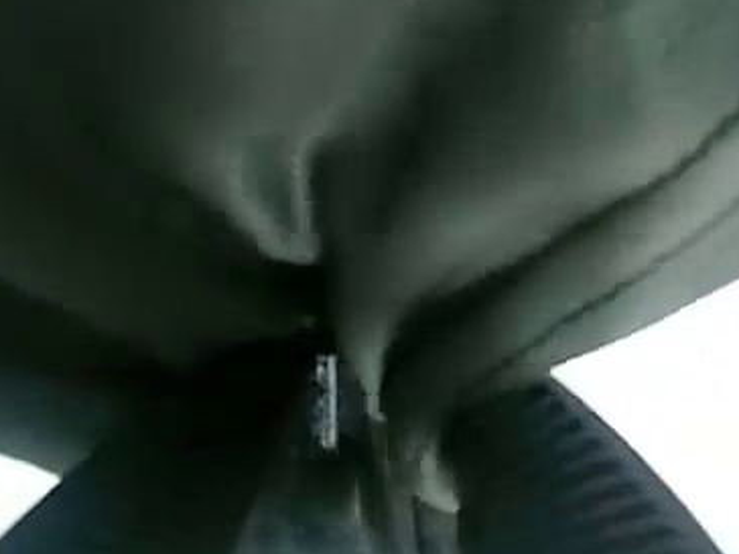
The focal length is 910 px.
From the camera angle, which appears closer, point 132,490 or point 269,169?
point 132,490

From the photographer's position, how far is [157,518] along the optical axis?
0.094 metres

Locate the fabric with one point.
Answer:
(348, 19)

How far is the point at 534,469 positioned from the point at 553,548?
1.3 centimetres

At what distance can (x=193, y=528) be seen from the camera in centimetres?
9.2

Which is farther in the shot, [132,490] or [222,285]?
[222,285]

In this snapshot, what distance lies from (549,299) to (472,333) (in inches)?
0.45

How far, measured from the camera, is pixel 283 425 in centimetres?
11.1

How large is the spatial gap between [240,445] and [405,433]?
0.026 metres

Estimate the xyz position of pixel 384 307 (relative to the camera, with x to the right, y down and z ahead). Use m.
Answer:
(0.002, 0.004, 0.129)

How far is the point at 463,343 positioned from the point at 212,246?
0.123ft

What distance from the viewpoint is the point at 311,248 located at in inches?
5.00

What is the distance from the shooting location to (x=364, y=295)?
12.9 cm

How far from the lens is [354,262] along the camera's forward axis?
0.415 feet

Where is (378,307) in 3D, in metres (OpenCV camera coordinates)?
(0.001, 0.004, 0.129)

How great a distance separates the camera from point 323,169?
12.0 centimetres

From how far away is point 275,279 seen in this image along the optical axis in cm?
13.1
